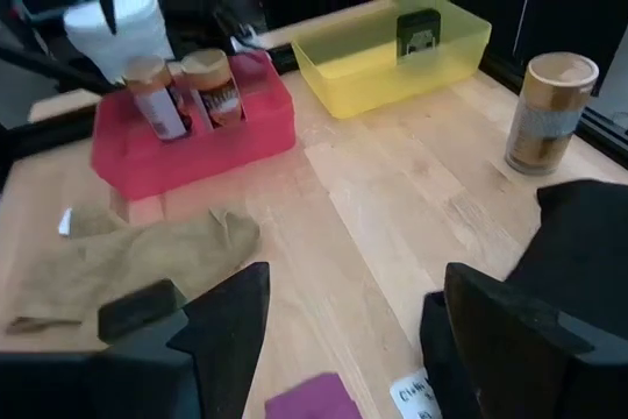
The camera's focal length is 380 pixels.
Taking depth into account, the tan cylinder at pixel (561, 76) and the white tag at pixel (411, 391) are 31.2 centimetres apart.
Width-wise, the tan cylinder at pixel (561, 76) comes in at 6.0 centimetres.
